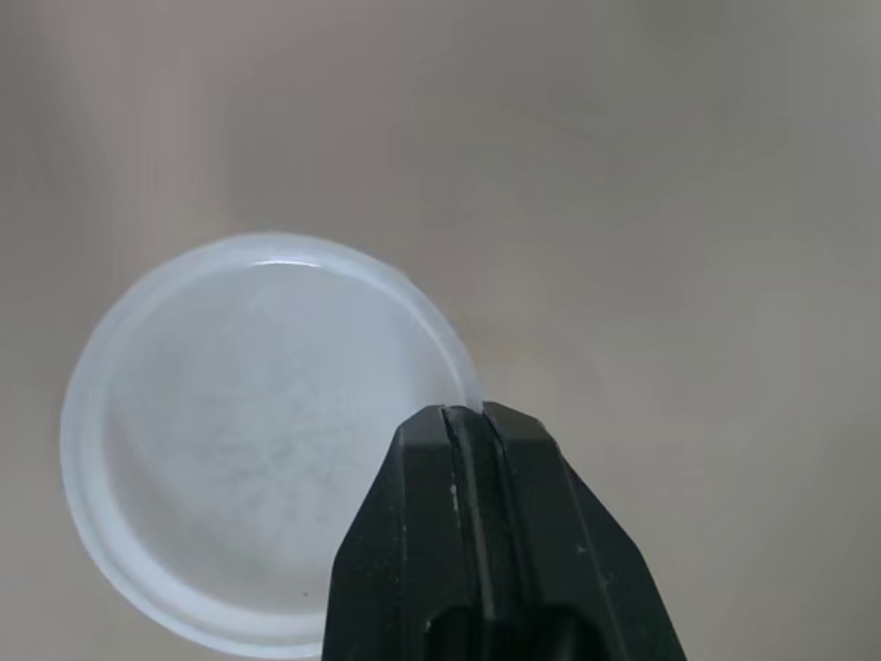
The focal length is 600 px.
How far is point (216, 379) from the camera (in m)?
0.10
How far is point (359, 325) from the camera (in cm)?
10.0
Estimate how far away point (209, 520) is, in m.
0.10
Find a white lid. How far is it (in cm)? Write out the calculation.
Pixel: (244, 389)
Opposite edges: (133, 602), (362, 255)
Size in the image = sqrt((362 - 133)**2 + (602 - 255)**2) = 416 px
Physical size ~ 6.3 cm
Depth = focal length * physical size / size in the image = 600 * 6.3 / 416 = 9.1 cm
